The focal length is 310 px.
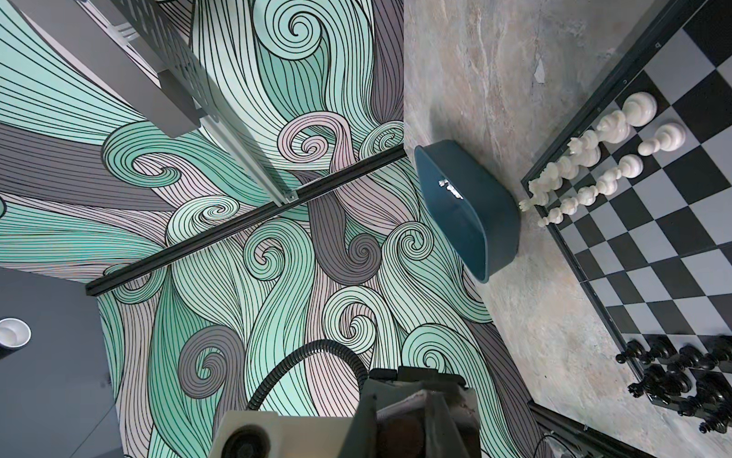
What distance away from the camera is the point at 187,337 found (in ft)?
2.889

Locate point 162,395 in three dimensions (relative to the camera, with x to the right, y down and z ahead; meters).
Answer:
(-0.512, 0.398, 0.846)

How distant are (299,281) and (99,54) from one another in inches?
25.32

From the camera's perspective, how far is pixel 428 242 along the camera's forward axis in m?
0.883

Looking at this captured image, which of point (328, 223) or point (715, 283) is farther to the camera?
point (328, 223)

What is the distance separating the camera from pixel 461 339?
0.795 metres

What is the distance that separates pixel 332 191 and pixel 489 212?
24.24 inches

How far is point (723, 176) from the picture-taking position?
153 millimetres

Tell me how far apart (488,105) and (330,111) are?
0.426 m

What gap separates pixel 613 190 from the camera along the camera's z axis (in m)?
0.224

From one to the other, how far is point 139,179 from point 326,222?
1.414ft

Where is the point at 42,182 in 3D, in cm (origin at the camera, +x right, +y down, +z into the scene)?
(-56.8, -7.6, 62.0)

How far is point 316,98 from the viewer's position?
26.85 inches

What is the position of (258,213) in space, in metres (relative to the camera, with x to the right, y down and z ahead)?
(-0.305, -0.041, 0.941)

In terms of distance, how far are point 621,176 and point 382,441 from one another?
9.12 inches

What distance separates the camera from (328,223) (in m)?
0.931

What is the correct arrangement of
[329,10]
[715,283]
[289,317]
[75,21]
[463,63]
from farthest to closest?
[289,317] > [329,10] > [463,63] > [75,21] > [715,283]

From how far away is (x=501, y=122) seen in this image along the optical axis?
1.255 feet

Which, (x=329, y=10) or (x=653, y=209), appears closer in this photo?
(x=653, y=209)

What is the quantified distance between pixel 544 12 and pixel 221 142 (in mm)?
577

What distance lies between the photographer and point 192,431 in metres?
0.814

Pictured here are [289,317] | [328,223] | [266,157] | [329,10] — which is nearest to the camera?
[329,10]
